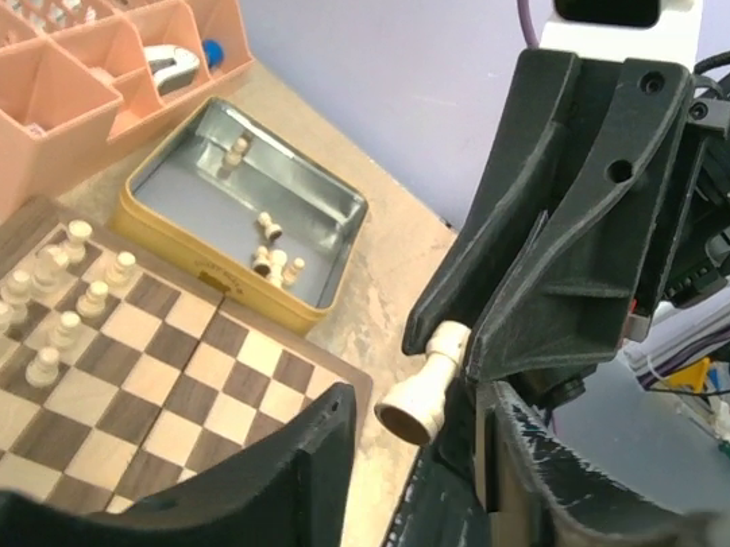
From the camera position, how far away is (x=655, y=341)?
81.2 cm

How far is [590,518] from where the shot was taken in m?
0.061

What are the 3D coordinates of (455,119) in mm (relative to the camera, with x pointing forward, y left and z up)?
(753, -119, 200)

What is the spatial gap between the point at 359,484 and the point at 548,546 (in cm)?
42.9

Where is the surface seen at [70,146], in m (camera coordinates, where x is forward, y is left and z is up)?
(0.441, 0.202, 0.088)

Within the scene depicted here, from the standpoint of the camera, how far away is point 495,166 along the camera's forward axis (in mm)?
188

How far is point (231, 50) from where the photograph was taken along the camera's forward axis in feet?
2.247

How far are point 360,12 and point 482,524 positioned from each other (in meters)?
0.597

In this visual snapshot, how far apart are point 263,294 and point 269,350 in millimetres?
45

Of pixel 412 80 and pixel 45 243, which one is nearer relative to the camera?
pixel 45 243

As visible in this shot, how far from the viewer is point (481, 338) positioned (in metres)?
0.144

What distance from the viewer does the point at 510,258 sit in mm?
183

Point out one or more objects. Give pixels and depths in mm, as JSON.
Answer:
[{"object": "yellow tray", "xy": [227, 280], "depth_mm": 476}]

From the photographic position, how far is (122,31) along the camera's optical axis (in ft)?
1.706

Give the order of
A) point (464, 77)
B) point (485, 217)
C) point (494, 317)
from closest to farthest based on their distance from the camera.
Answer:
point (494, 317) < point (485, 217) < point (464, 77)

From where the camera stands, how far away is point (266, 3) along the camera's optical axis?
76.4cm

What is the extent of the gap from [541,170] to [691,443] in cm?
78.7

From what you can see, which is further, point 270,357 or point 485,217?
point 270,357
